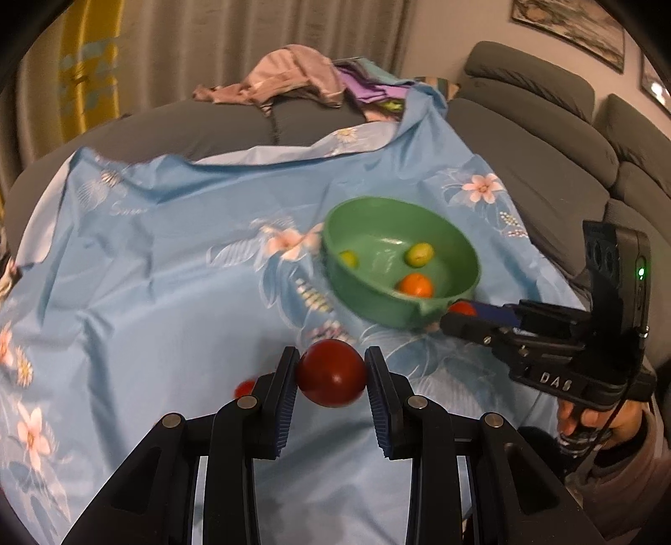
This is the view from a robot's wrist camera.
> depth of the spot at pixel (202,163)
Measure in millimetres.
Roughly 449mm
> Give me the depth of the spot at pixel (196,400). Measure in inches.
Roughly 8.3in
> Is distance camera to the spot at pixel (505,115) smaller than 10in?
No
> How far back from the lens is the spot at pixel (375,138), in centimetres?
Roughly 58.7cm
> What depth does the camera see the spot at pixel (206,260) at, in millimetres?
Roughly 305mm
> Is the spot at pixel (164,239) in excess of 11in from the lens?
Yes
